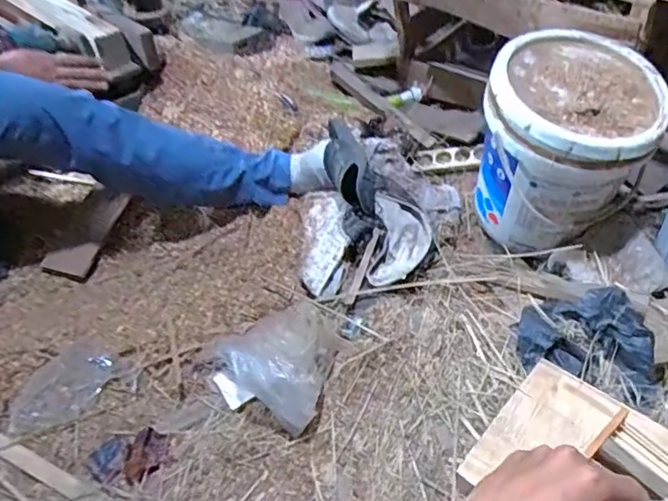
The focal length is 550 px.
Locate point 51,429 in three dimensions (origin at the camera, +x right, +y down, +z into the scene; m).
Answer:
(-0.393, 0.257, 0.872)

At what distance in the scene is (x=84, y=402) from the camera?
899mm

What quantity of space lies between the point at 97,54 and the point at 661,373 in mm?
1207

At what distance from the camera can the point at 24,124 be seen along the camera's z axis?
3.195 feet

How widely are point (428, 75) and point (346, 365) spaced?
2.546ft

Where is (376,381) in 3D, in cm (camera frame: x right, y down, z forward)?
(7.3, 20.9, 87.8)

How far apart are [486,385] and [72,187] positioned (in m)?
0.89

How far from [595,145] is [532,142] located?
0.308 ft

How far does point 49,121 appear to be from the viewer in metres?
0.99

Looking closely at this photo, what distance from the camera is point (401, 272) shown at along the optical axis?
960 mm

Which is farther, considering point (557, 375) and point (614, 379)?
point (614, 379)

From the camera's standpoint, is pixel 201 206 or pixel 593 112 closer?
pixel 593 112

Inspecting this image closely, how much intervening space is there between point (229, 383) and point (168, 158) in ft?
1.35

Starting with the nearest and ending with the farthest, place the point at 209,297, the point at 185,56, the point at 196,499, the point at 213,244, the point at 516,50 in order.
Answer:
the point at 196,499, the point at 516,50, the point at 209,297, the point at 213,244, the point at 185,56

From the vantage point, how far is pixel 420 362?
88.8 centimetres

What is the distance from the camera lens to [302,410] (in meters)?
0.81

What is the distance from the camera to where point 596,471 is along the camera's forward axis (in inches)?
12.29

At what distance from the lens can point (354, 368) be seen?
891 mm

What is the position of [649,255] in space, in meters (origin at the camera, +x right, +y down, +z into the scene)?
(0.585, 0.009, 0.936)

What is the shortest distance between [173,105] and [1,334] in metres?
0.53

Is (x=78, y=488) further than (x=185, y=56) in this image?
No

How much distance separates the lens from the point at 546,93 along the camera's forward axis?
848mm

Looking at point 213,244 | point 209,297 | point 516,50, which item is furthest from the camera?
point 213,244
